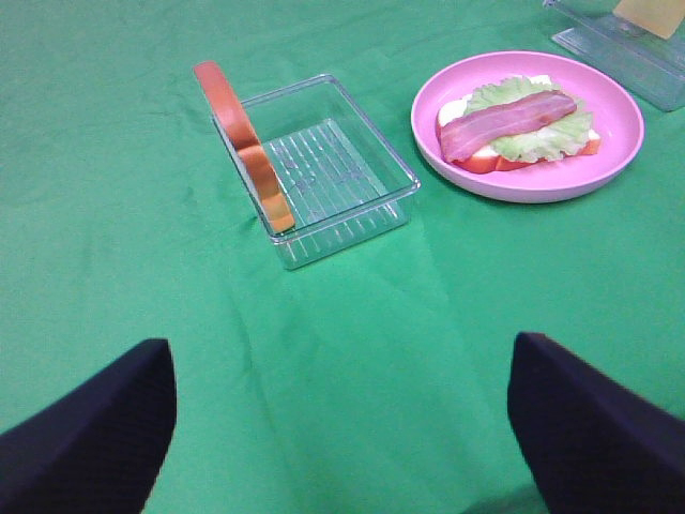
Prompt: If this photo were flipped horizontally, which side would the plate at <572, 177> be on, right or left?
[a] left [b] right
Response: [a] left

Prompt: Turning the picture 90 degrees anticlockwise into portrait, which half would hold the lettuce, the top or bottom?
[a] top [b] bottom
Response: [a] top

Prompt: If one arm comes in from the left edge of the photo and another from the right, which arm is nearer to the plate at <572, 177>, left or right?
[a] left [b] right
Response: [b] right

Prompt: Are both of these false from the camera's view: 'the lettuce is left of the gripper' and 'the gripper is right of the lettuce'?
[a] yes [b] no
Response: [a] yes

